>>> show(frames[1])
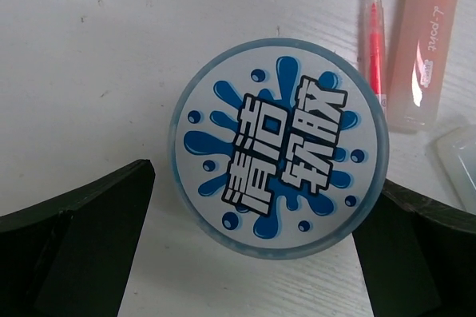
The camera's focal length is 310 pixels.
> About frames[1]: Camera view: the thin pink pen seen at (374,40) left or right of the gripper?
Right
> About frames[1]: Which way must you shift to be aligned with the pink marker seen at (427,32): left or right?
Right
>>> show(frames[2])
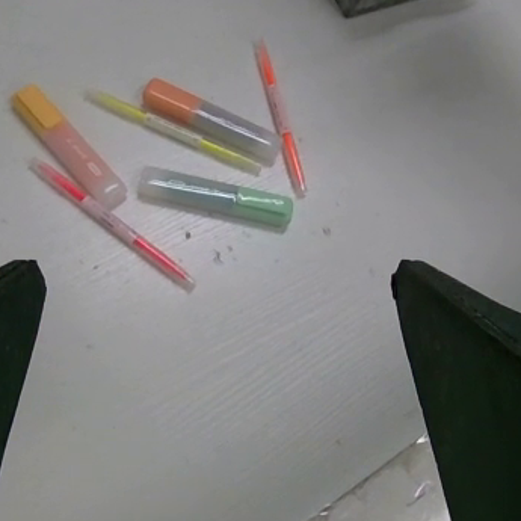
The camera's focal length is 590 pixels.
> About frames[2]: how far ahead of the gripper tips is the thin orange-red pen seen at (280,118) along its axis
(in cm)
Roughly 28.5 cm
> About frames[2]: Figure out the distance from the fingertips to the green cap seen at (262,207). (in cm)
Roughly 29.6 cm
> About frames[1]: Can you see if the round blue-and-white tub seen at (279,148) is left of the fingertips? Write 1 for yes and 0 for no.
0
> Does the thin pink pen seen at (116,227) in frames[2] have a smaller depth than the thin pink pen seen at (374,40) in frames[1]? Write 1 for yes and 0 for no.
0
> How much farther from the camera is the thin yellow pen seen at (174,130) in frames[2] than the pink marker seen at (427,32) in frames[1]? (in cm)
32.0 cm
